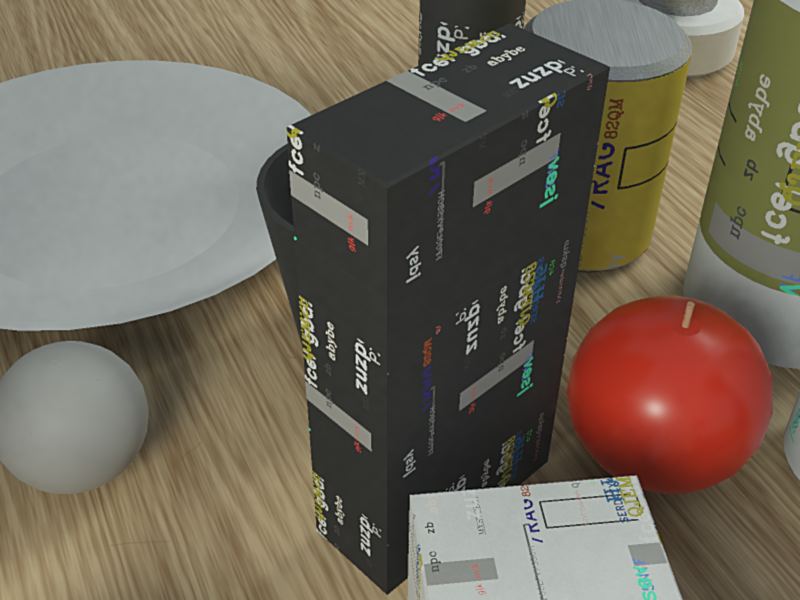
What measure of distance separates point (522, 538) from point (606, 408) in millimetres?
83

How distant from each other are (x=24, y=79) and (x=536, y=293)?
0.387 metres

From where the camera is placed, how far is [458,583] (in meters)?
0.280

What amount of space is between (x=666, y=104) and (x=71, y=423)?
10.82 inches

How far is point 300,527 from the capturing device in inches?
14.88

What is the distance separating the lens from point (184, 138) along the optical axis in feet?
1.878

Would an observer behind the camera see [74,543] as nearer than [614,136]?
Yes

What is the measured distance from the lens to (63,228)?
1.671 feet

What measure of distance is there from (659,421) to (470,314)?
0.300 feet

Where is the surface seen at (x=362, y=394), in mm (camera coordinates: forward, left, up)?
(300, 11, -28)

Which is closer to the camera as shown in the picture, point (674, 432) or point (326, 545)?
point (674, 432)

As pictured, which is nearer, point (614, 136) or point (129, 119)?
point (614, 136)

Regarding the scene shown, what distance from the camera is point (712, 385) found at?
0.348 m

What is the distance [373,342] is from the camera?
281 millimetres

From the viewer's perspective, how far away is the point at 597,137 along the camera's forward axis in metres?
0.304

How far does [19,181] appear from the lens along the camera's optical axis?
1.773ft

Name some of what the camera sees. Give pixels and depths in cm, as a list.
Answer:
- box (439, 279): 27.9 cm

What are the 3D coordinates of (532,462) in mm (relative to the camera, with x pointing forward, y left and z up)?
(391, -51, -62)
